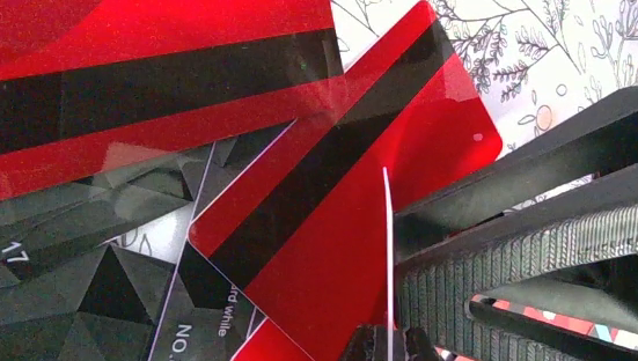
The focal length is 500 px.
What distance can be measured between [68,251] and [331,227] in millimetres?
54

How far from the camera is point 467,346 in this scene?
3.86 inches

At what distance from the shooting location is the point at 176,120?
99mm

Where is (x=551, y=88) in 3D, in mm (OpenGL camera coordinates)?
(80, 32, -164)

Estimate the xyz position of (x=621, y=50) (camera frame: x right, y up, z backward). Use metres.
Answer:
(0.121, 0.052, -0.186)

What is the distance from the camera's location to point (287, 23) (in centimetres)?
10.9

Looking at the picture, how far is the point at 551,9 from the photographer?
0.16m

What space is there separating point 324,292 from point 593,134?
75mm

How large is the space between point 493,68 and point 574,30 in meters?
0.05

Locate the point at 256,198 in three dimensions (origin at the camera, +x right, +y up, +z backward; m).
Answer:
(-0.013, -0.004, -0.110)

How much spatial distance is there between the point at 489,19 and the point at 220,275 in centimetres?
10.5

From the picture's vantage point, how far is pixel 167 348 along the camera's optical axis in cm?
10.4

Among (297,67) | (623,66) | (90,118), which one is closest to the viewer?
(90,118)

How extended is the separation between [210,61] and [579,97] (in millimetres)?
138

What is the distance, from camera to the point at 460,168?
0.469 ft

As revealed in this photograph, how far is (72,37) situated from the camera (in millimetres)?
88

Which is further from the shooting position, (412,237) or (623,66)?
(623,66)

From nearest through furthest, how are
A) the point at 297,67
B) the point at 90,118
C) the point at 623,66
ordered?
1. the point at 90,118
2. the point at 297,67
3. the point at 623,66

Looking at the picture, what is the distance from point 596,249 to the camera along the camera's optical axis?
3.25 inches

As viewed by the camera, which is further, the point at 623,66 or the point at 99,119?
the point at 623,66

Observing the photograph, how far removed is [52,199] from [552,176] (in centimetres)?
10.5

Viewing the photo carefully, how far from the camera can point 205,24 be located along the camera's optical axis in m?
0.10
